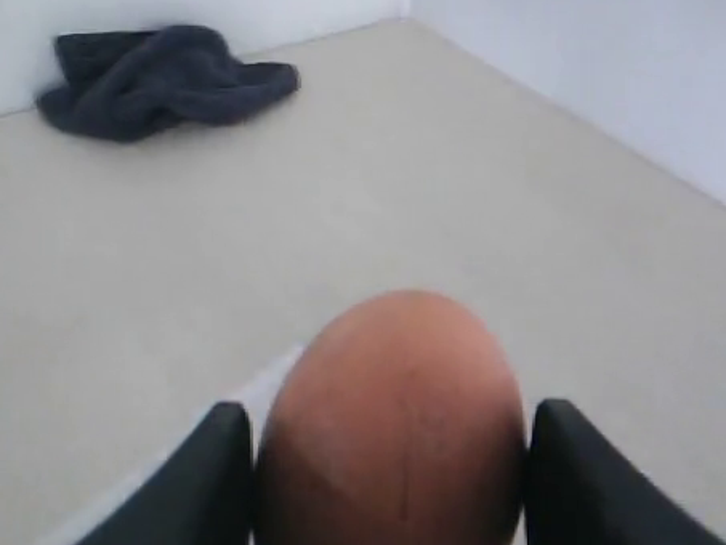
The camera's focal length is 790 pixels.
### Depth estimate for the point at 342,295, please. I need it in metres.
0.501 metres.

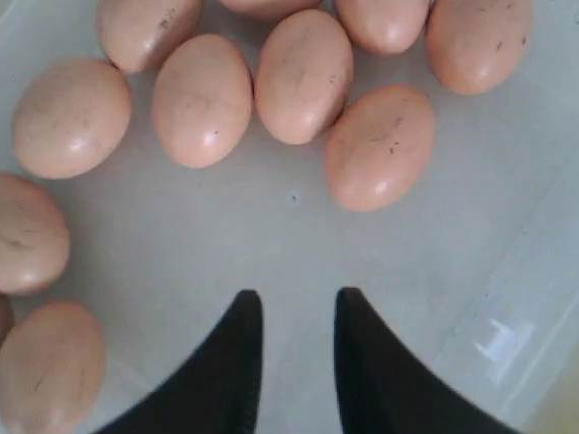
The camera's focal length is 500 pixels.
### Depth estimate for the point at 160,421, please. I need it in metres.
0.069 metres.

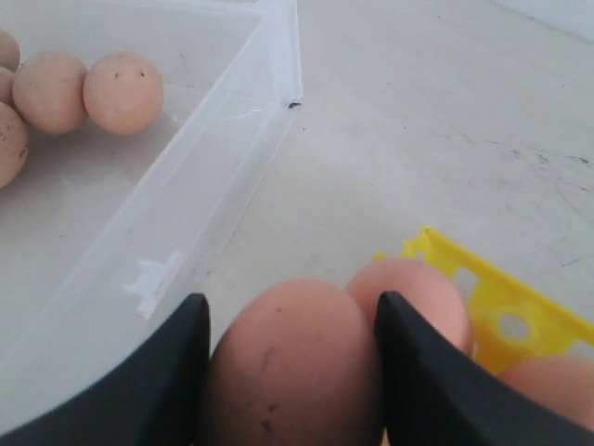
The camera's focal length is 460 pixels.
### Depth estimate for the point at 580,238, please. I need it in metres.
0.230 metres.

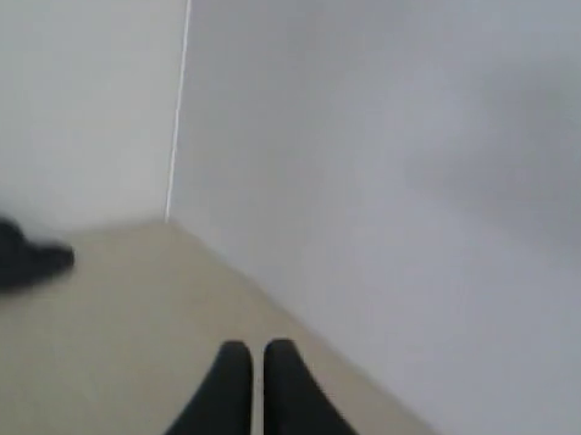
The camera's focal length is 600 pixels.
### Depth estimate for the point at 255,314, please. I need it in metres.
0.688 metres.

